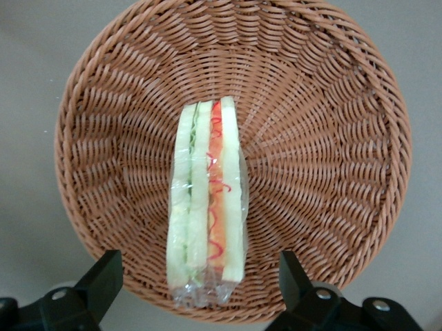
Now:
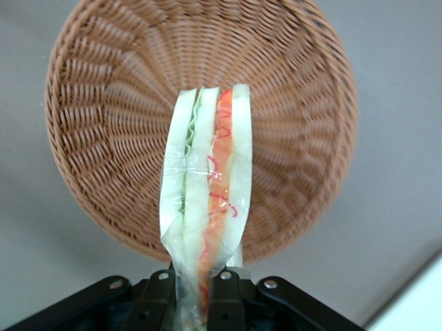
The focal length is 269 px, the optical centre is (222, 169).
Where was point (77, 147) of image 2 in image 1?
[87, 184]
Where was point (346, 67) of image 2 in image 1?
[402, 111]
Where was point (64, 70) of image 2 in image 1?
[81, 99]
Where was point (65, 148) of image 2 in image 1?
[75, 186]
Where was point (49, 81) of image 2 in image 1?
[62, 111]
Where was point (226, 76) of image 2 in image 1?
[261, 111]
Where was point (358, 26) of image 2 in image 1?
[401, 65]
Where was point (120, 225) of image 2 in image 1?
[134, 273]
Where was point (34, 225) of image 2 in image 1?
[25, 266]
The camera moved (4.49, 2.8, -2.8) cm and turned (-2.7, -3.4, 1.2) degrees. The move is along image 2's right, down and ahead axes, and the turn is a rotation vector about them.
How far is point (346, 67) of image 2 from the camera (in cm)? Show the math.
Match in image 1: (402, 111)
Lens distortion: small
Corrected for the turn = (402, 111) rotated by (2.7, 3.4, -1.2) degrees = (427, 91)
Parallax in x = 427 - 346 = 81 px
Pixels from centre = 427 - 222 = 205 px
Depth = (focal length * move right - pixels from centre * move ahead) / parallax = (269 * 4.49 - 205 * (-2.8)) / 81 = (1207.81 - (-574)) / 81 = 1781.81 / 81 = 22.0 cm
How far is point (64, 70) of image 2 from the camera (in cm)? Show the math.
Match in image 1: (81, 99)
Lens distortion: small
Corrected for the turn = (81, 99) rotated by (2.7, 3.4, -1.2) degrees = (98, 90)
Parallax in x = 98 - 64 = 34 px
Pixels from centre = 98 - 222 = -124 px
Depth = (focal length * move right - pixels from centre * move ahead) / parallax = (269 * 4.49 - (-124) * (-2.8)) / 34 = (1207.81 - 347.2) / 34 = 860.61 / 34 = 25.3 cm
